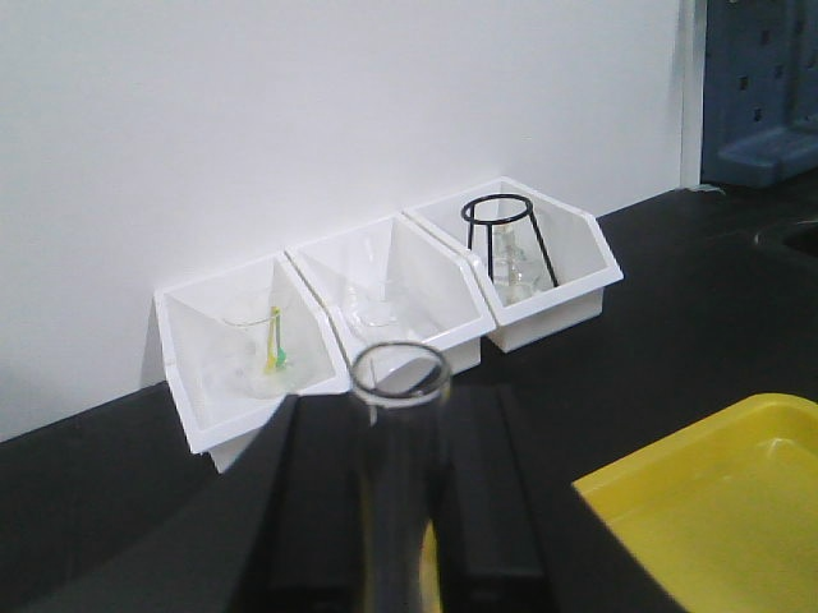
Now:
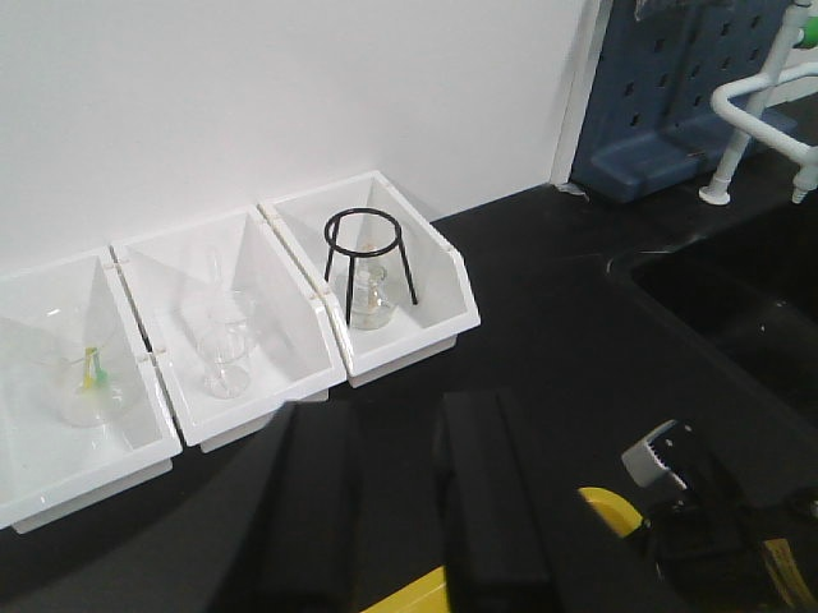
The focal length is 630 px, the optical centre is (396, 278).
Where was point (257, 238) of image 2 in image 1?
[403, 232]
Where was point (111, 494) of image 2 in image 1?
hidden
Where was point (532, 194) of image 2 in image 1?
[664, 197]
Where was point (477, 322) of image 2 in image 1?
[620, 277]
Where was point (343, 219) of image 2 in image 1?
[477, 204]
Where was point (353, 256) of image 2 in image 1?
[490, 225]
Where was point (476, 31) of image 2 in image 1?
[579, 40]
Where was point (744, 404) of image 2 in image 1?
out of view
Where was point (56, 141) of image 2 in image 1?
[243, 155]
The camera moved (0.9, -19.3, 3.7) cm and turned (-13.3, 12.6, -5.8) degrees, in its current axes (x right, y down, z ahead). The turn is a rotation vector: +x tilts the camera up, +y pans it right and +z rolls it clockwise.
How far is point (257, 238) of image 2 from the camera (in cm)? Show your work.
Same point in image 1: (403, 232)
Lens distortion: small
With the camera's turn undone = (403, 232) rotated by (13.3, -12.6, 5.8) degrees = (272, 70)
Shift in y = 70 - 238 = -168 px
Pixels from centre = 70 - 278 = -208 px
Depth = (focal length * move down - pixels from centre * move ahead) / shift = (630 * (-19.3) - (-208) * 3.7) / (-168) = (-12159 - (-769.6)) / (-168) = -11389.4 / (-168) = 67.8 cm
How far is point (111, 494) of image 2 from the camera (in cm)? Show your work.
Same point in image 1: hidden, so can't triangulate
Estimated depth ~ 56.3 cm
